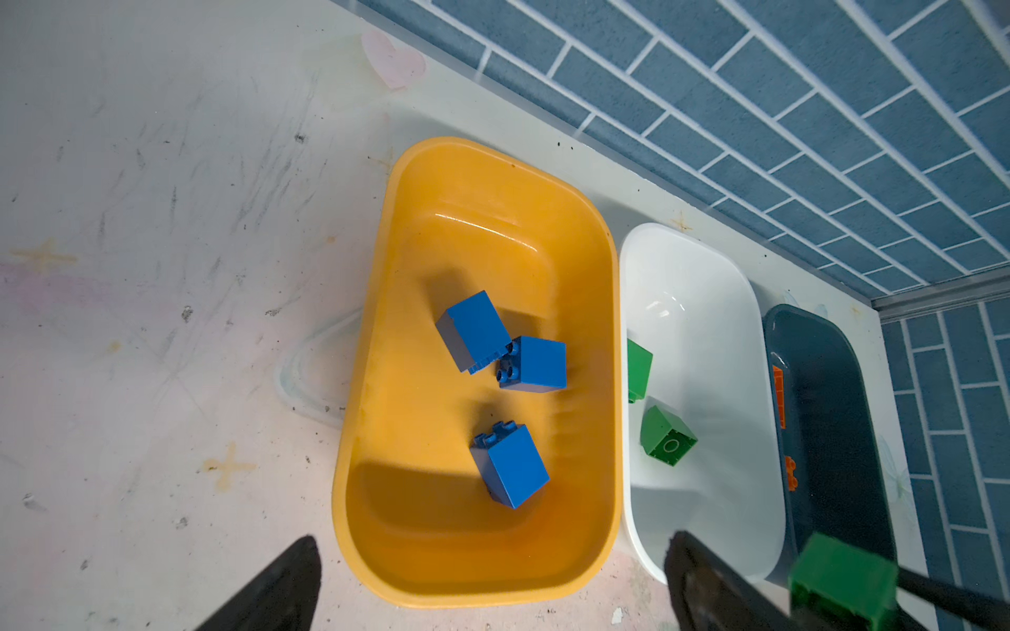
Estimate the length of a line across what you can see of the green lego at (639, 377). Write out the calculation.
True span ≈ 4.0 cm
Edge pixels: (639, 346), (640, 399)
Apparent span = sqrt((640 - 639)^2 + (399 - 346)^2) = 53 px
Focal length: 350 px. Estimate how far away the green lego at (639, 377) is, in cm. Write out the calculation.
Distance from the camera = focal length * true span / apparent span = 350 * 4.0 / 53 = 26.4 cm
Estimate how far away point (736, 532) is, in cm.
28.6
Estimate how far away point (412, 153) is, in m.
0.207
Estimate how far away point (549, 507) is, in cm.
25.3
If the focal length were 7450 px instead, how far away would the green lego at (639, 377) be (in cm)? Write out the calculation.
Distance from the camera = focal length * true span / apparent span = 7450 * 4.0 / 53 = 562.3 cm
